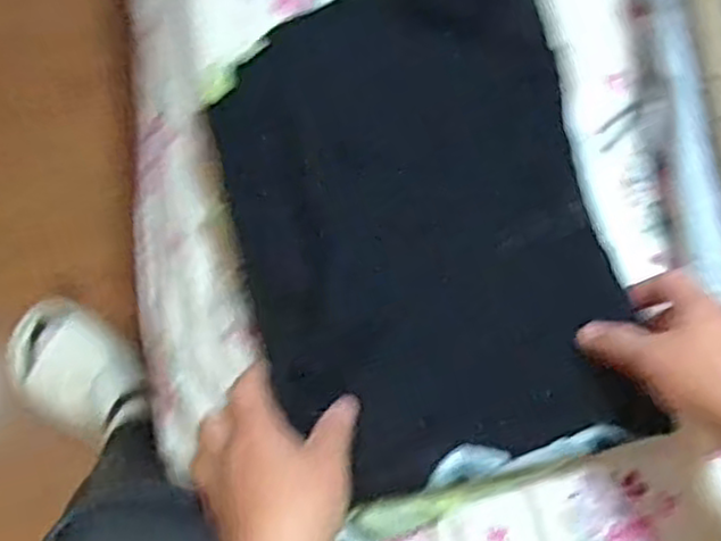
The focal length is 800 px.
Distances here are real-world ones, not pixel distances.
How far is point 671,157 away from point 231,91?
0.285 metres

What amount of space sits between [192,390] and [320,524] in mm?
172

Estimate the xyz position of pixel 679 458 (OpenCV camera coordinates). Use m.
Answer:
(0.190, 0.112, 0.478)

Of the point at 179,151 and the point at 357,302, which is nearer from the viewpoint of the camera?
the point at 357,302

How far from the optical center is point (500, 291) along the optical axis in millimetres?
497

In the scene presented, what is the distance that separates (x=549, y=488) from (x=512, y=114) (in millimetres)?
234

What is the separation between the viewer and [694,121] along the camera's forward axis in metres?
0.500

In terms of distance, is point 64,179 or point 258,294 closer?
point 258,294

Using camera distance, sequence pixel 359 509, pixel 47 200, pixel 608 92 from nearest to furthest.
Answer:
pixel 359 509 < pixel 608 92 < pixel 47 200

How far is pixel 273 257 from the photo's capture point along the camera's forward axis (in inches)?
19.76

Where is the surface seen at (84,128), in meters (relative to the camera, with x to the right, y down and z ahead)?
(-0.360, -0.185, 1.054)

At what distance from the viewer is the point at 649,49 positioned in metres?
0.525

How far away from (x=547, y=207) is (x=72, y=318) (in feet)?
1.830

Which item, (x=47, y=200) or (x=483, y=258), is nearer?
(x=483, y=258)

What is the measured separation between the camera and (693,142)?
501 millimetres

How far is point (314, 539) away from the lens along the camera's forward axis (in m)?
0.379

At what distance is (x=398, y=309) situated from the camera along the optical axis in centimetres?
50.1

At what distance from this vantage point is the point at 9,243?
0.999 meters

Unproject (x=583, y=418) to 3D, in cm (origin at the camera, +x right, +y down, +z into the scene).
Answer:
(13.3, 8.8, 47.8)

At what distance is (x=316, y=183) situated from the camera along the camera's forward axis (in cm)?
50.7

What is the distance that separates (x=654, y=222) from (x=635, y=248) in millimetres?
28

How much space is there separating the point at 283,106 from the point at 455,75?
0.111 meters

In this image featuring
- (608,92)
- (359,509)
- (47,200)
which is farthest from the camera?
(47,200)
